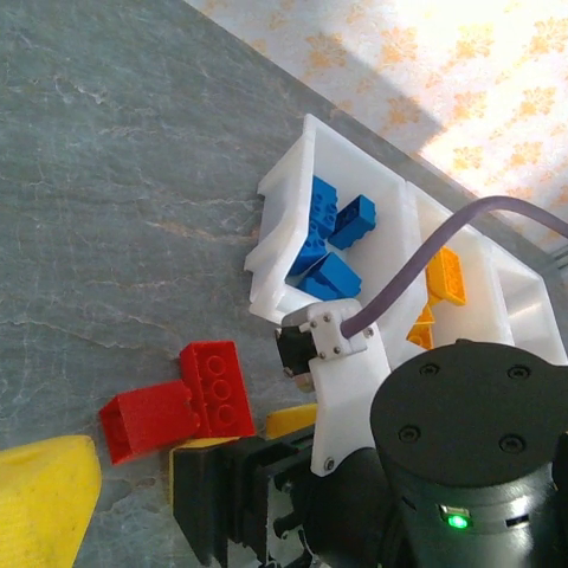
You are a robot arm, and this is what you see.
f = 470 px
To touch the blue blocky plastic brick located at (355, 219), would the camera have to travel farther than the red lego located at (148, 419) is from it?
yes
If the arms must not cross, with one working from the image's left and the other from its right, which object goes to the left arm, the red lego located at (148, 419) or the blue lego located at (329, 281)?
the red lego
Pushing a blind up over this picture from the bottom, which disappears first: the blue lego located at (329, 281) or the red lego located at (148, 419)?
the red lego
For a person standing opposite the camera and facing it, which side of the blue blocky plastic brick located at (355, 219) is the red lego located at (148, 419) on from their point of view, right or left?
right
